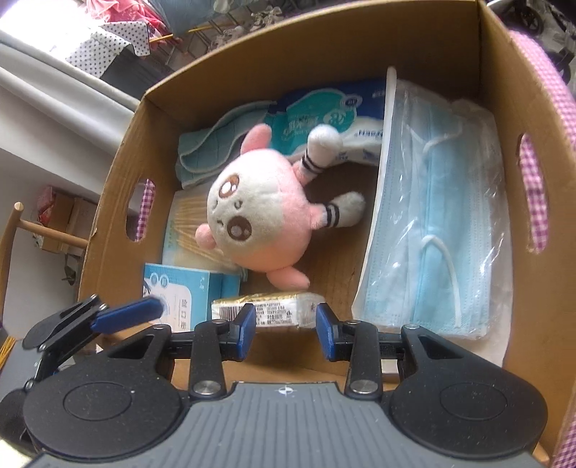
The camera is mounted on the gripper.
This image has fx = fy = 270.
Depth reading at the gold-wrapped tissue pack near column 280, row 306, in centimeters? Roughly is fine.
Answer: 15 centimetres
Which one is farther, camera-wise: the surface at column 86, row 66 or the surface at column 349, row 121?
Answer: The surface at column 86, row 66
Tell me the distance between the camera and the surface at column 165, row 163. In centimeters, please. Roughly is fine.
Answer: 29 centimetres
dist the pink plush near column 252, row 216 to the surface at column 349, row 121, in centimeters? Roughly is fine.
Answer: 11 centimetres
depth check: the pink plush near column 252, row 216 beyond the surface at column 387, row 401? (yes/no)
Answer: Yes
